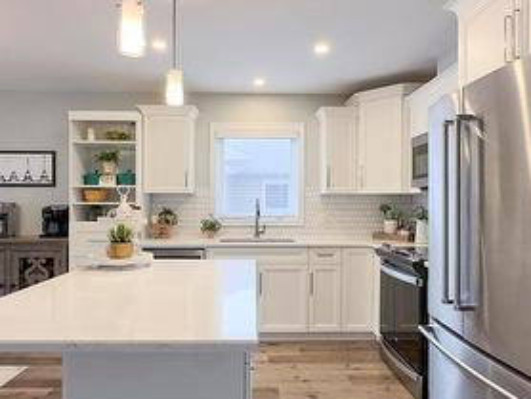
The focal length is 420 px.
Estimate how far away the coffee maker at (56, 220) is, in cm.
426.6
